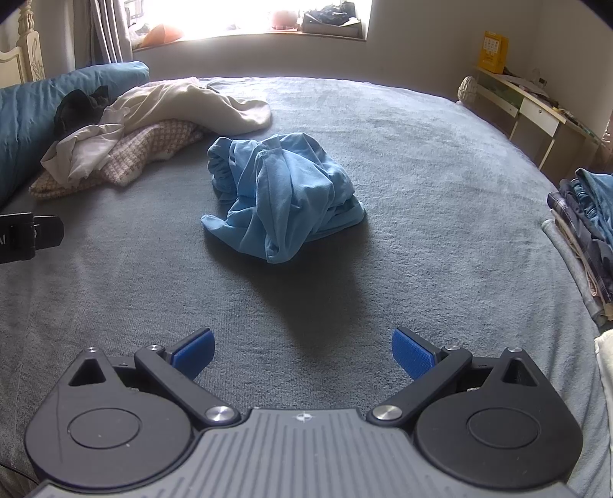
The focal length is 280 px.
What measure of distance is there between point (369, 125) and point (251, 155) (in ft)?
1.391

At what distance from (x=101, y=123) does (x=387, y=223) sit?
0.696 meters

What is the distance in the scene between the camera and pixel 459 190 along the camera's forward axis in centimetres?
46.1

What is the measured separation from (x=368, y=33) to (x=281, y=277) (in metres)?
1.662

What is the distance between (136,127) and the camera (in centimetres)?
48.7

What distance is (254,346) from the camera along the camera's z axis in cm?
26.2

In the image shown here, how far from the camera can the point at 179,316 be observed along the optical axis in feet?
0.898

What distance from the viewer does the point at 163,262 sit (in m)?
0.317

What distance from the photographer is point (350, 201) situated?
36.2 cm

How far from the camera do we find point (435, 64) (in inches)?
51.08

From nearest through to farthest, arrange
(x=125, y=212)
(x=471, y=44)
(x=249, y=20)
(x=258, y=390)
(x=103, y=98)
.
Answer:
(x=258, y=390) < (x=125, y=212) < (x=103, y=98) < (x=471, y=44) < (x=249, y=20)

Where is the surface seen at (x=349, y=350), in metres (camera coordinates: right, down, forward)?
(0.044, 0.083, 0.265)

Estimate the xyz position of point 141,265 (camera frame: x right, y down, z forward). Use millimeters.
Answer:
(-198, 3, 309)

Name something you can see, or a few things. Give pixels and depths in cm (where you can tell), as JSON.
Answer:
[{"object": "yellow box", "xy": [494, 52], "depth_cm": 104.0}, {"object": "pale desk", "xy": [536, 111]}]

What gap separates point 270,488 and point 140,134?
594 millimetres

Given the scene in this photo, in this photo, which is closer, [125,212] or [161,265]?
[161,265]

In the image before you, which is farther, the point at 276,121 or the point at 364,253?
the point at 276,121

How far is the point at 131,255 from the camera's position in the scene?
1.044ft
